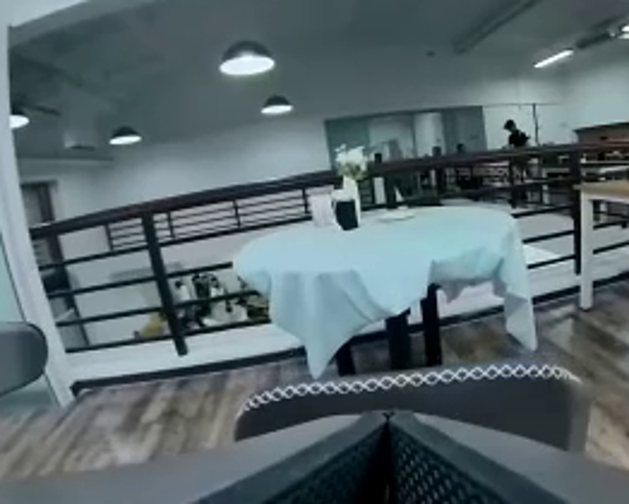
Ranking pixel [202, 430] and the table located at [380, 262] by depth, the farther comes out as pixel [202, 430].
